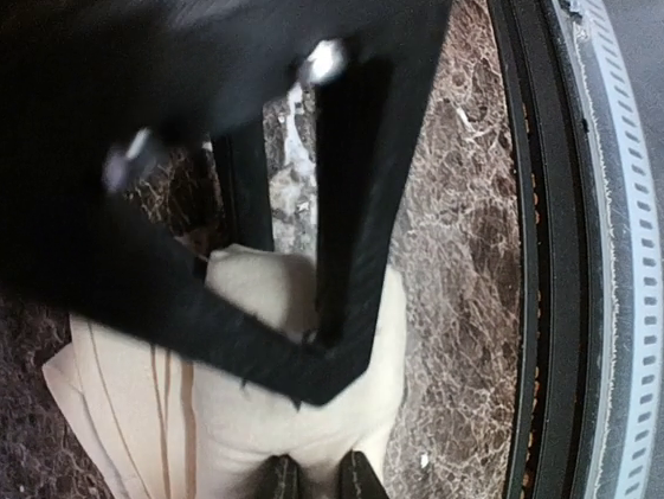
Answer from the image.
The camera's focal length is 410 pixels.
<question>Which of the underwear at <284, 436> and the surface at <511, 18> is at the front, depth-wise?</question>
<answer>underwear at <284, 436></answer>
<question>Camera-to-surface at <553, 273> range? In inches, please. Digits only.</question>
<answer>6.3</answer>
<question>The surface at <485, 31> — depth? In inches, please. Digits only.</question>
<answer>6.8</answer>
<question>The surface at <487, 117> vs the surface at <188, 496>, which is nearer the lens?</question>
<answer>surface at <188, 496></answer>
